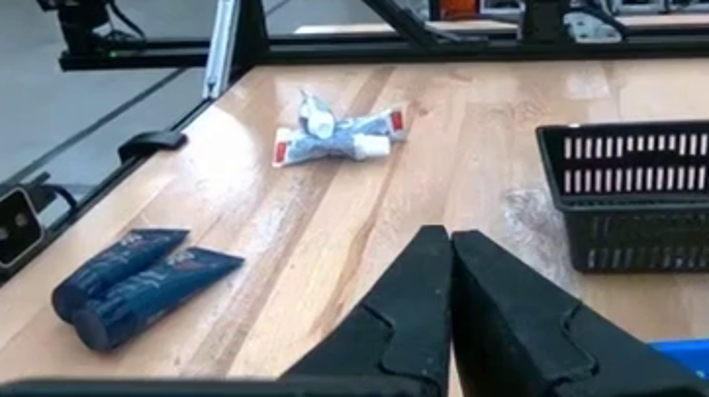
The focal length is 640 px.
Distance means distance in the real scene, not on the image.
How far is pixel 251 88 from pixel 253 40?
0.083 meters

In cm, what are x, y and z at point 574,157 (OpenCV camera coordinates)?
(15.3, -2.9, 43.1)

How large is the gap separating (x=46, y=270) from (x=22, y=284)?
17 millimetres

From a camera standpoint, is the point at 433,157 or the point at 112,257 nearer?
the point at 112,257

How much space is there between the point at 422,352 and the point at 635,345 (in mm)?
21

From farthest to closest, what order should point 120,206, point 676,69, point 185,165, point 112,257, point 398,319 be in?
point 676,69
point 185,165
point 120,206
point 112,257
point 398,319

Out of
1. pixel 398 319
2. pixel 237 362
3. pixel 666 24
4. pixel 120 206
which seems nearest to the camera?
pixel 398 319

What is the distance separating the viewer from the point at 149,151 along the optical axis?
0.602m

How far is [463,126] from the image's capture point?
22.84 inches

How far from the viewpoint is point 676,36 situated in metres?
0.695

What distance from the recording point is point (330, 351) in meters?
0.065

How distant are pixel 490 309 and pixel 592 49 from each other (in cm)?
69.9

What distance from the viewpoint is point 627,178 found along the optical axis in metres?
0.433

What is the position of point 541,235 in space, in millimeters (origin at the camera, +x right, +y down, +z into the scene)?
(123, 24, 415)

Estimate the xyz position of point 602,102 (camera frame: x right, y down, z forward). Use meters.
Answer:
(0.241, -0.093, 0.597)

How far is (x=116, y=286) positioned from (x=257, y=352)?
0.328 ft

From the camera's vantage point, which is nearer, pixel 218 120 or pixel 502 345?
pixel 502 345

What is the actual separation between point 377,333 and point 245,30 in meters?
0.748

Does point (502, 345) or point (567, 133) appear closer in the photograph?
point (502, 345)

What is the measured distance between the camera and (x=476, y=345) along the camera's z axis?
82mm

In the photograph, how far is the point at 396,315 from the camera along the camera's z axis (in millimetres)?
72

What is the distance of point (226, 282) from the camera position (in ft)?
1.347

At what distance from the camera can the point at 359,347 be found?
0.065 meters
